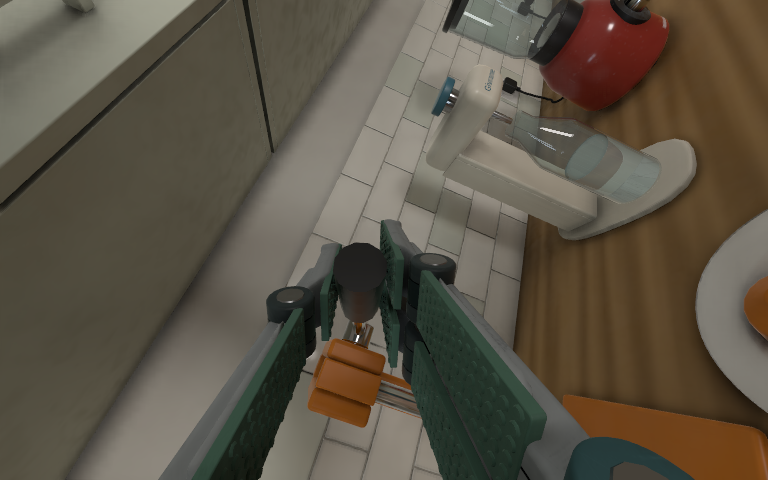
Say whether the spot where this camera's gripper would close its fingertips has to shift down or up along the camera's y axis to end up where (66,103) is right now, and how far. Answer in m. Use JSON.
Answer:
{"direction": "up", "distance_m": 0.119}

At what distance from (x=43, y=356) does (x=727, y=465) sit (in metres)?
0.601

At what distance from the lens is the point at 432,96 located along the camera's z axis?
75.4 cm

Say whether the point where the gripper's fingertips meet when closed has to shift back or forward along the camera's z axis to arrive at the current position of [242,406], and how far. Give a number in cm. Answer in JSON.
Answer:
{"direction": "back", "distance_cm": 10.3}

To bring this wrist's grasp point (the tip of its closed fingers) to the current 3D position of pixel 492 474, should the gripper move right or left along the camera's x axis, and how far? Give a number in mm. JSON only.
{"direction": "right", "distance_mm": 39}

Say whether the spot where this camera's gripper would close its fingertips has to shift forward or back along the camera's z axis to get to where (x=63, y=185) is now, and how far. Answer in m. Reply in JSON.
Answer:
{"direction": "forward", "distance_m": 0.041}

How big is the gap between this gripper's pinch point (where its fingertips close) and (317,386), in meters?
0.110

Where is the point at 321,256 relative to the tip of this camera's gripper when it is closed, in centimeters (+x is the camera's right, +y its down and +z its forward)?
(-2.3, -1.2, -0.6)

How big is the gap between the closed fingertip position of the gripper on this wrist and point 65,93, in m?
0.252

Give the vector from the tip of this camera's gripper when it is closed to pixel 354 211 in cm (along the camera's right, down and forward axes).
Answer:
(-4.6, -8.0, 40.1)

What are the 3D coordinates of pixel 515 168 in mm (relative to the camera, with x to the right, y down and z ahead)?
(214, -116, 459)

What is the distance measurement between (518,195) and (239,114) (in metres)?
0.454

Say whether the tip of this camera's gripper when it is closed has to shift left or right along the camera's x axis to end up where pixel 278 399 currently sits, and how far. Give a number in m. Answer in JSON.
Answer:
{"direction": "left", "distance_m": 0.019}

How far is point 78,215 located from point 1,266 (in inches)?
2.22

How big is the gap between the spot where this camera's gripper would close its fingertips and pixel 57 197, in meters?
0.244

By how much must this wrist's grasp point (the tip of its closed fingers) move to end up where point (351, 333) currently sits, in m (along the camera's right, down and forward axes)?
(-0.017, 0.068, 0.098)

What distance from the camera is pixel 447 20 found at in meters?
0.521

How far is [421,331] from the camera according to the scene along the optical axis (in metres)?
0.114

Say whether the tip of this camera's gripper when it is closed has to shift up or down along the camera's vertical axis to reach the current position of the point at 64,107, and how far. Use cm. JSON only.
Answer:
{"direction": "up", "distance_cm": 11.6}

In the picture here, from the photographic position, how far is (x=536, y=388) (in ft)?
0.216
